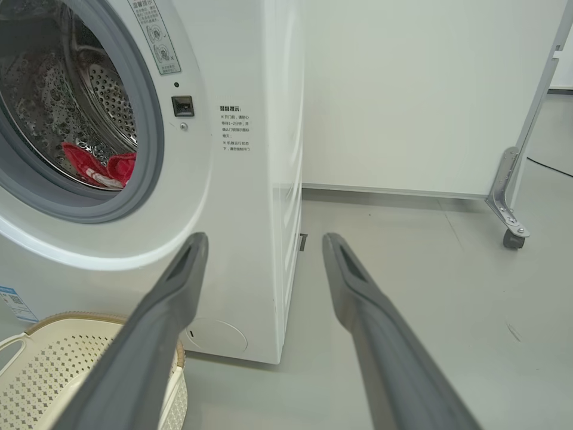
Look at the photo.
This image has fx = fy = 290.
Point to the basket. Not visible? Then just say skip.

column 51, row 370

